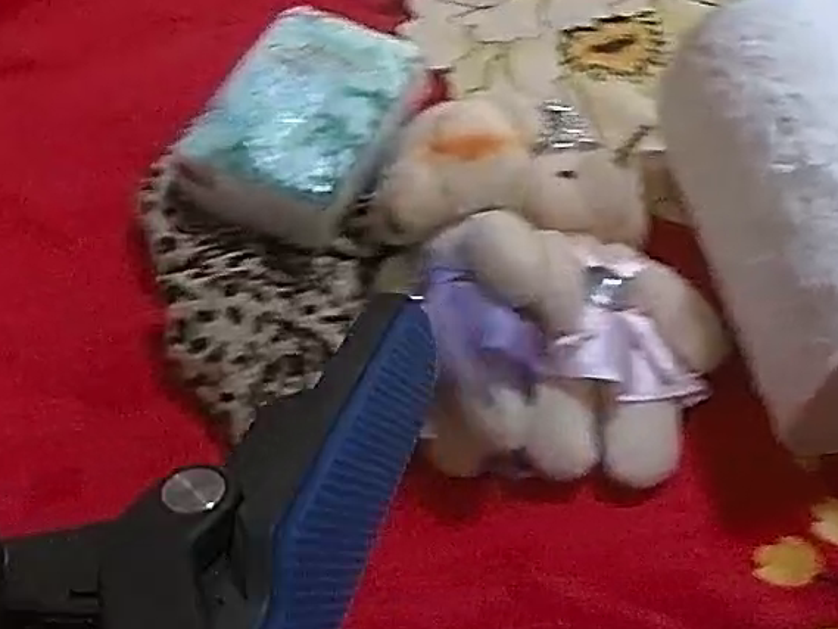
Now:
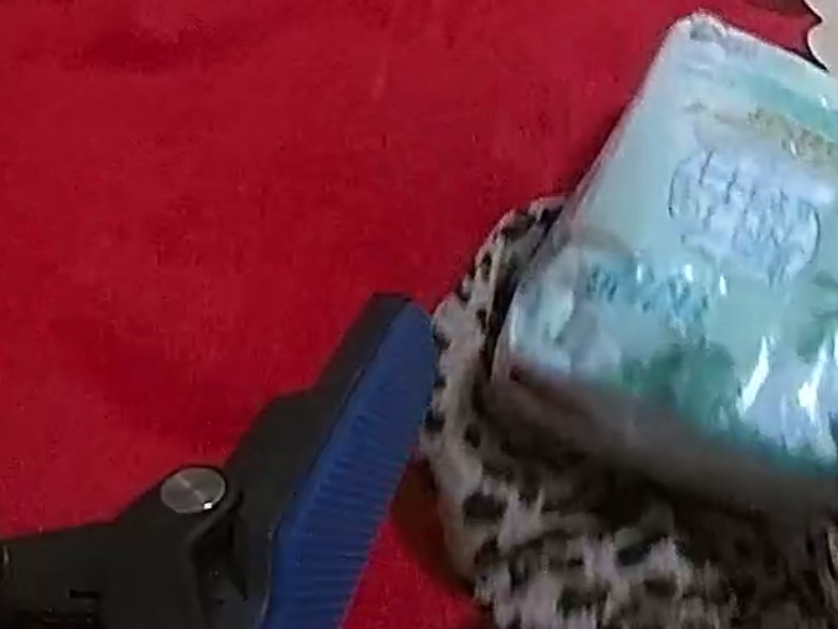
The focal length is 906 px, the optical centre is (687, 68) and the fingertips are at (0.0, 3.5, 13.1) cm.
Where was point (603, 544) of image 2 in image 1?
[222, 256]
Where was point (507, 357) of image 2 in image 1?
[173, 159]
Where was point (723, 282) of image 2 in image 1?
[266, 114]
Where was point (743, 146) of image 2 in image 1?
[296, 61]
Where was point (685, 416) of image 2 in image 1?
[241, 173]
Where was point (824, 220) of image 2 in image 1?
[329, 90]
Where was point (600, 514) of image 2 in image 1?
[227, 247]
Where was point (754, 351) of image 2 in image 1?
[274, 143]
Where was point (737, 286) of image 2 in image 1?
[272, 116]
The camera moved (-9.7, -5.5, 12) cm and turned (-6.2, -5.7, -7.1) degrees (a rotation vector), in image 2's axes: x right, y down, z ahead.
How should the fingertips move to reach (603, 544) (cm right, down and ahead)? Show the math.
In image 1: (222, 256)
Lens distortion: large, but it mostly cancels out here
With the camera's turn undone = (222, 256) rotated by (6.2, 5.7, 7.1) degrees = (323, 100)
Shift in y = 100 - 544 = -444 px
Pixels from centre = 100 - 68 = 32 px
Depth = (focal length * move down - pixels from centre * move ahead) / shift = (906 * (-5.5) - 32 * 12) / (-444) = (-4983 - 384) / (-444) = -5367 / (-444) = 12.1 cm
Right of the camera ≈ -1.3 cm
Down from the camera ≈ 7.1 cm
From the fingertips = (right, down, depth) - fingertips = (-1.3, 7.1, 12.1) - (0.0, 3.5, 13.1) = (-1.3, 3.6, -1.0) cm
Between the fingers? no
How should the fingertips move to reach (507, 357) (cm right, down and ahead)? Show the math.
In image 1: (173, 159)
Lens distortion: large, but it mostly cancels out here
With the camera's turn undone = (173, 159) rotated by (6.2, 5.7, 7.1) degrees = (286, 3)
Shift in y = 3 - 357 = -354 px
Pixels from centre = 3 - 68 = -65 px
Depth = (focal length * move down - pixels from centre * move ahead) / shift = (906 * (-5.5) - (-65) * 12) / (-354) = (-4983 - (-780)) / (-354) = -4203 / (-354) = 11.9 cm
Right of the camera ≈ -2.5 cm
Down from the camera ≈ 4.0 cm
From the fingertips = (right, down, depth) - fingertips = (-2.5, 4.0, 11.9) - (0.0, 3.5, 13.1) = (-2.5, 0.5, -1.2) cm
Between the fingers? maybe
